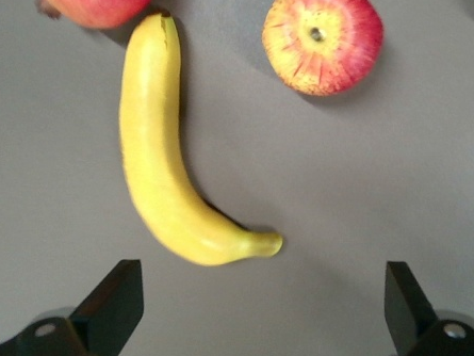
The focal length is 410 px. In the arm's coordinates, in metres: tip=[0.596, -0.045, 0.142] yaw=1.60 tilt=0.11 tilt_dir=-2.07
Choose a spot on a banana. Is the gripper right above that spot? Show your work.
Banana: at (197, 232)
Where the gripper would land: (295, 204)
Offset right in the image ≈ -0.065 m
Offset up in the image ≈ -0.014 m
Image right, in the arm's axes = (cos(yaw), sin(yaw)) = (cos(1.60), sin(1.60)) = (-0.029, 1.000)
Image up, in the arm's axes = (-sin(yaw), cos(yaw)) = (-1.000, -0.029)
Move = offset right × image right + offset up × image up = -0.065 × (-0.029, 1.000) + (-0.014) × (-1.000, -0.029) = (0.016, -0.065) m
Target = tip + move = (0.596, -0.045) + (0.016, -0.065) = (0.612, -0.110) m
Length of the move = √(0.016² + (-0.065)²) = 0.067 m
Lined up (within 0.02 m)? 0.067 ≥ 0.02, so no
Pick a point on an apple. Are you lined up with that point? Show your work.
Apple: at (323, 28)
Where the gripper would land: (295, 204)
Offset right in the image ≈ 0.024 m
Offset up in the image ≈ 0.116 m
Image right, in the arm's axes = (cos(yaw), sin(yaw)) = (cos(1.60), sin(1.60)) = (-0.029, 1.000)
Image up, in the arm's axes = (-sin(yaw), cos(yaw)) = (-1.000, -0.029)
Move = offset right × image right + offset up × image up = 0.024 × (-0.029, 1.000) + 0.116 × (-1.000, -0.029) = (-0.117, 0.021) m
Target = tip + move = (0.596, -0.045) + (-0.117, 0.021) = (0.479, -0.024) m
Length of the move = √((-0.117)² + 0.021²) = 0.119 m
Lined up (within 0.02 m)? 0.119 ≥ 0.02, so no
